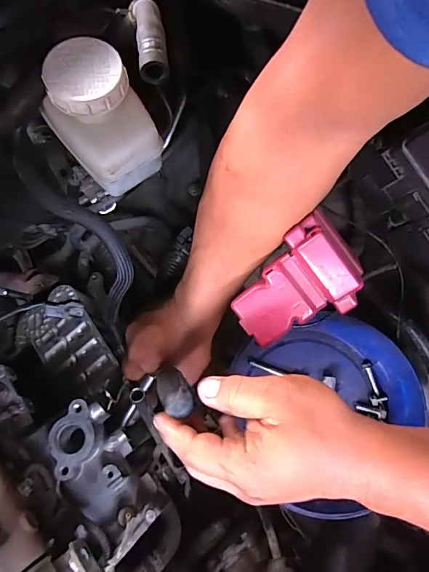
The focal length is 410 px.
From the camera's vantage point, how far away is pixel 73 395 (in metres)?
0.506

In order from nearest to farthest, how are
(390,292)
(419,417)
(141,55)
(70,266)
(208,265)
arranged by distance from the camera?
1. (141,55)
2. (208,265)
3. (419,417)
4. (390,292)
5. (70,266)

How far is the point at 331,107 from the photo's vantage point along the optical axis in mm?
260

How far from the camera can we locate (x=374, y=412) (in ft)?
1.555

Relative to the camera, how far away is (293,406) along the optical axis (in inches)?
9.97

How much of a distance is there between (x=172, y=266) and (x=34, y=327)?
213mm

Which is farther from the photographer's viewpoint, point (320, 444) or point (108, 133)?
point (108, 133)

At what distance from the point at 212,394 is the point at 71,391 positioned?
29.1cm

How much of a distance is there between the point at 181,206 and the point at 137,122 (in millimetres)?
255

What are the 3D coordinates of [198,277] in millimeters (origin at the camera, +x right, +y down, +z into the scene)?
(-15, -8, 383)

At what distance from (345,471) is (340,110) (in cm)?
22.3

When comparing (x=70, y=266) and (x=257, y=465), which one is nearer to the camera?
(x=257, y=465)

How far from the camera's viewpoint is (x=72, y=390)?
1.673 feet

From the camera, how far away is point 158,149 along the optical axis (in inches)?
12.68

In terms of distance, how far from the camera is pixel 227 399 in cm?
27.3

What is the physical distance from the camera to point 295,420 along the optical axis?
250 millimetres

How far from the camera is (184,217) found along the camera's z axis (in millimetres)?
565

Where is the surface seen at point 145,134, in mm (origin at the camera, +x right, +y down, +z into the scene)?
(-52, -114, 309)

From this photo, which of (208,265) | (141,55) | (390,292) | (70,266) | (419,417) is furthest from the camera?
(70,266)

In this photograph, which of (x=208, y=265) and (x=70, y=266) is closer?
(x=208, y=265)

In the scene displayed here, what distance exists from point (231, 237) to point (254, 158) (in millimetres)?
74

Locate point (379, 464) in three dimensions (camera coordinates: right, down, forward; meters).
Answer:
(0.097, 0.105, 0.243)

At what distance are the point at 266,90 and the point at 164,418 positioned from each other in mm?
232
